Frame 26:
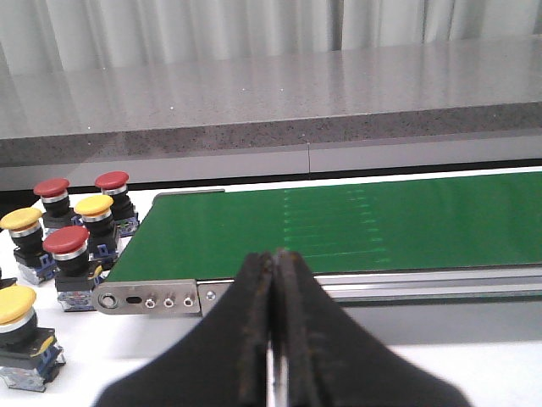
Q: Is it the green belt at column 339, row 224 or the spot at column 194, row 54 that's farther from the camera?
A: the spot at column 194, row 54
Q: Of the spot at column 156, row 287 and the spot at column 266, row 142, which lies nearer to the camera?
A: the spot at column 156, row 287
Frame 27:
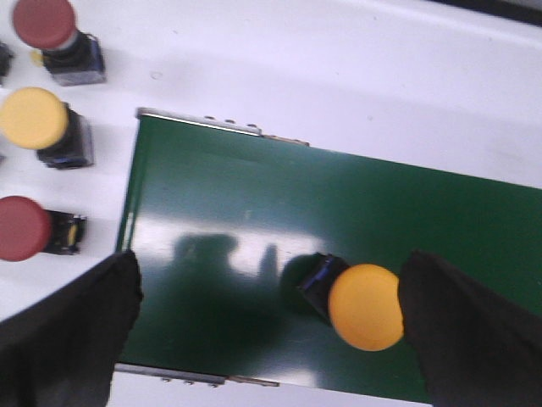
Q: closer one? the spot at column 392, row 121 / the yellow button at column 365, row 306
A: the yellow button at column 365, row 306
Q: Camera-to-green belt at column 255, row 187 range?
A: 264 mm
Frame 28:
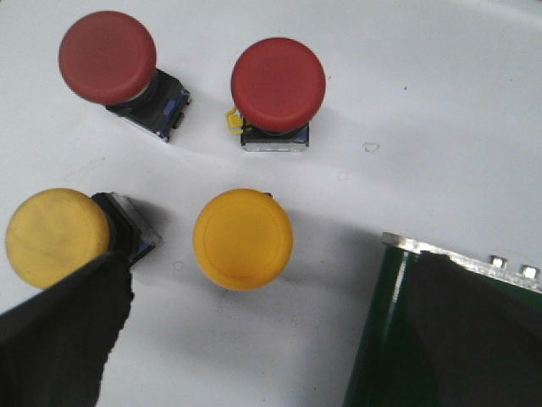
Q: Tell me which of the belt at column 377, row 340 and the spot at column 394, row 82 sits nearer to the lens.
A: the belt at column 377, row 340
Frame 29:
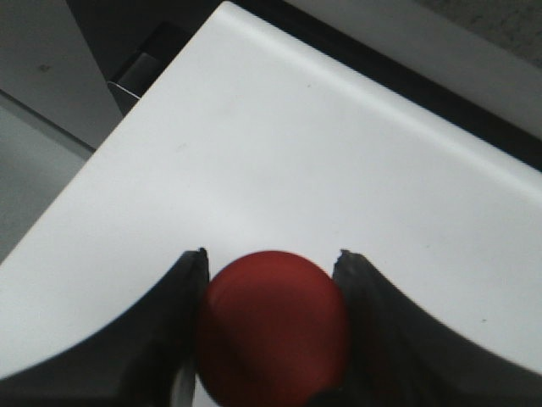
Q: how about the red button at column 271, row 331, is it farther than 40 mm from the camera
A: yes
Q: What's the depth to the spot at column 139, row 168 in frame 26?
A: 626 mm
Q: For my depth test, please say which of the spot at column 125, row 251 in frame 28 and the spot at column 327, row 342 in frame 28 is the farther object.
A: the spot at column 327, row 342 in frame 28
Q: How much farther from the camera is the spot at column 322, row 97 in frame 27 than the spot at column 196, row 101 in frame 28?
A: 111 mm
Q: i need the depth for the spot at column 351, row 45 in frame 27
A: 360 mm
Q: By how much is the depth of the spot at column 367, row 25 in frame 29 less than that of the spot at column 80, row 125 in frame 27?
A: 81 mm
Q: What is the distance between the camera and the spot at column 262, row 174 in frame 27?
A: 266 mm
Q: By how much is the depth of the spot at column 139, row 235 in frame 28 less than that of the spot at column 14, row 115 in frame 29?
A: 759 mm
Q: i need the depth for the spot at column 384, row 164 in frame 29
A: 213 mm
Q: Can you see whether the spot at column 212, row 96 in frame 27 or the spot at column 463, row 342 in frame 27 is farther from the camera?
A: the spot at column 212, row 96 in frame 27
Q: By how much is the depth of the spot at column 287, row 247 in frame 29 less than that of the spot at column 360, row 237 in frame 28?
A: 37 mm
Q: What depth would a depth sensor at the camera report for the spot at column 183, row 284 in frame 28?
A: 228 mm
